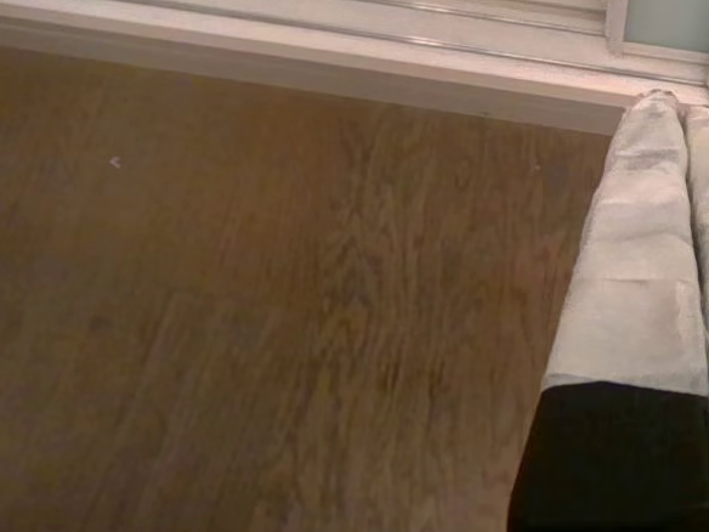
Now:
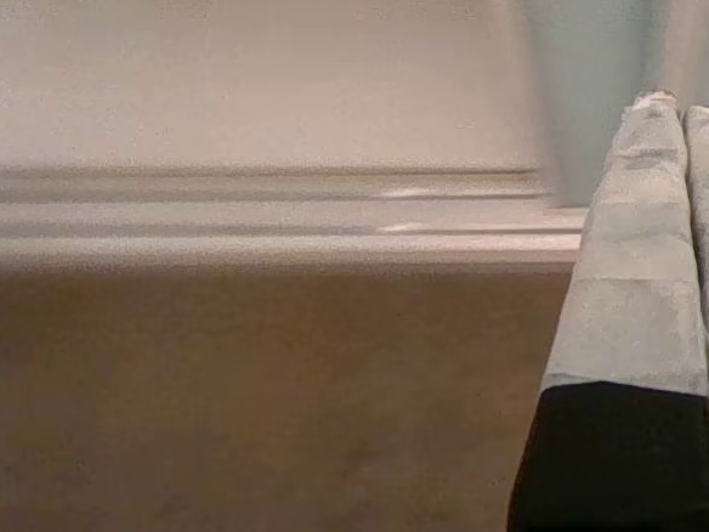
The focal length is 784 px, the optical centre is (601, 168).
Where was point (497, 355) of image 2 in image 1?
[522, 210]
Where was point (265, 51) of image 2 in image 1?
out of view
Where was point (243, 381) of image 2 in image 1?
[221, 194]
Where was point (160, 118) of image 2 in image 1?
out of view
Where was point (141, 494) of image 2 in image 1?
[74, 297]
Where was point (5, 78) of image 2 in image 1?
out of view
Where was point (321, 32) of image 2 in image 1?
out of view
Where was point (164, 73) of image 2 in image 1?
out of view
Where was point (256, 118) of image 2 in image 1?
out of view
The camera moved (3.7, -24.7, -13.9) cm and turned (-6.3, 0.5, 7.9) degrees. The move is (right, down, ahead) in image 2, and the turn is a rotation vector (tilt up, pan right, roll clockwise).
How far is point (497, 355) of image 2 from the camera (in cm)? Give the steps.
In image 1: (522, 210)
Lens distortion: small
Corrected for the turn = (522, 210) rotated by (6.3, -0.5, -7.9) degrees = (516, 135)
Shift in y = 135 - 355 = -220 px
Pixels from centre = 135 - 168 = -33 px
Depth = (focal length * move down - pixels from centre * move ahead) / shift = (784 * (-24.7) - (-33) * (-13.9)) / (-220) = (-19364.8 - 458.7) / (-220) = -19823.5 / (-220) = 90.1 cm
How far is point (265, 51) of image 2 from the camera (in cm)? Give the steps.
In image 1: out of view, so can't triangulate
Estimated depth ~ 94.2 cm
